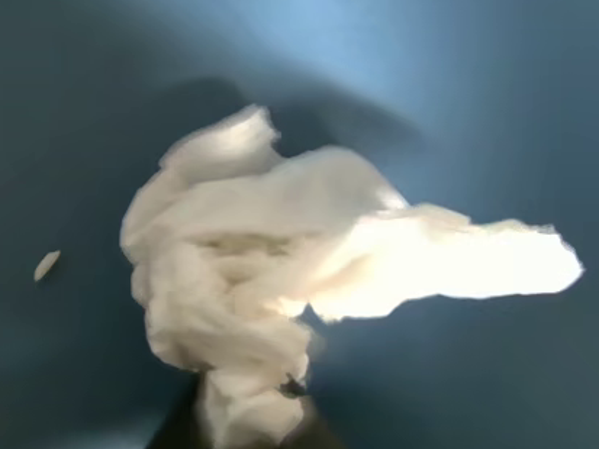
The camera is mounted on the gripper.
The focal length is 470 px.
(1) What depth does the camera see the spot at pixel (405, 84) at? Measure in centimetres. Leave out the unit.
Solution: 10
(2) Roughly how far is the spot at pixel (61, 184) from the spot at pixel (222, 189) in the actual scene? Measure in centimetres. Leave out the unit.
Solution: 3
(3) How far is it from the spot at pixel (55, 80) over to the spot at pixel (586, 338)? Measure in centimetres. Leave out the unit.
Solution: 11
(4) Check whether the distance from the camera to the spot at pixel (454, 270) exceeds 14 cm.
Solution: nope
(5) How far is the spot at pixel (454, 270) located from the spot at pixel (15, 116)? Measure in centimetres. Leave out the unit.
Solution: 9
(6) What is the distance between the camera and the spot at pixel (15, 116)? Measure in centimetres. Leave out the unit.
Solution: 9
